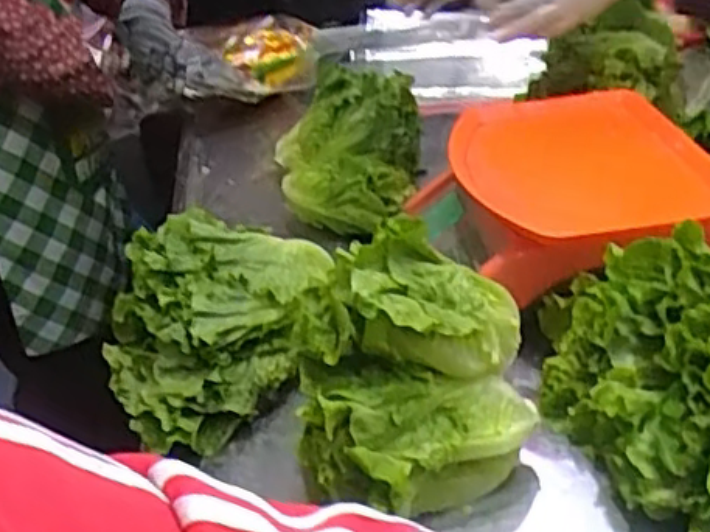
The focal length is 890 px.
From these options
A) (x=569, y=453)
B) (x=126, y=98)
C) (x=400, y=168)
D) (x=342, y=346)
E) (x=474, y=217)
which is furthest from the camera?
(x=126, y=98)

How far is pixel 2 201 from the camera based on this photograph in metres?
1.291

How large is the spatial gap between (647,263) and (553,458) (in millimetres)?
168

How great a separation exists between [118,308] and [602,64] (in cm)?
72.5

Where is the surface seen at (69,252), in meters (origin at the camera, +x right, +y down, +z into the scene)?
(-0.440, -0.020, 1.376)

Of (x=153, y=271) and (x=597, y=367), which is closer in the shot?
(x=597, y=367)

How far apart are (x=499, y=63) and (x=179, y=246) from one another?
2.878ft

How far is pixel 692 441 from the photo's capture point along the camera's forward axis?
58.8 cm

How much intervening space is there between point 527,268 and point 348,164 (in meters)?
0.290

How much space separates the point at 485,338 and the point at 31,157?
88.6cm

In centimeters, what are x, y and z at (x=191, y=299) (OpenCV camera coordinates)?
(-13.8, 2.8, 75.7)

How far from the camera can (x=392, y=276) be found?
633 millimetres

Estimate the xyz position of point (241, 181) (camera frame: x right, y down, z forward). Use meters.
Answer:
(-0.179, -0.133, 1.407)

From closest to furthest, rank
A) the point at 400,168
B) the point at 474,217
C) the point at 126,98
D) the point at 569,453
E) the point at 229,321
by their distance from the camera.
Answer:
the point at 569,453 < the point at 229,321 < the point at 474,217 < the point at 400,168 < the point at 126,98

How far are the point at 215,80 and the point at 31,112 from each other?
26.5 cm

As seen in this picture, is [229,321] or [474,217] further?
[474,217]

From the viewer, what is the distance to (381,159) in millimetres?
1036

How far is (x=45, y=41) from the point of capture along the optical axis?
114.9 cm

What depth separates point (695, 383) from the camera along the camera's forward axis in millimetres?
619

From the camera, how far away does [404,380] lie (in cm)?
63.9

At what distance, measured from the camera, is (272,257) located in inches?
31.84

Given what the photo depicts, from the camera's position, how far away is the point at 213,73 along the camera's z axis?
4.318 feet

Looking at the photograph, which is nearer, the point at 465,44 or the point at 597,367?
the point at 597,367
